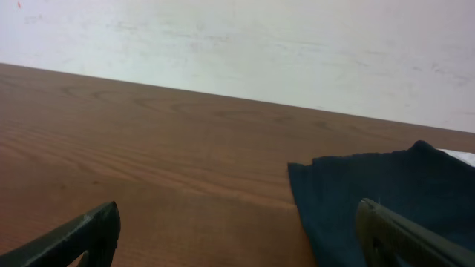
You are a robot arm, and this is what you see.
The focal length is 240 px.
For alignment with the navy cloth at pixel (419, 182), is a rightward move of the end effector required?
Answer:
Yes.
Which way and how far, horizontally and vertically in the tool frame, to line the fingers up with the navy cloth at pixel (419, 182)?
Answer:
Right by 27.2 centimeters / down by 14.2 centimeters.
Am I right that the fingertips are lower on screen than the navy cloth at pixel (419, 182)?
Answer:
Yes.
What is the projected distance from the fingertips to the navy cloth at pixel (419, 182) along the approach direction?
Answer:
22.1 centimeters.
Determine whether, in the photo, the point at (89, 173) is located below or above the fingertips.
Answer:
Above.
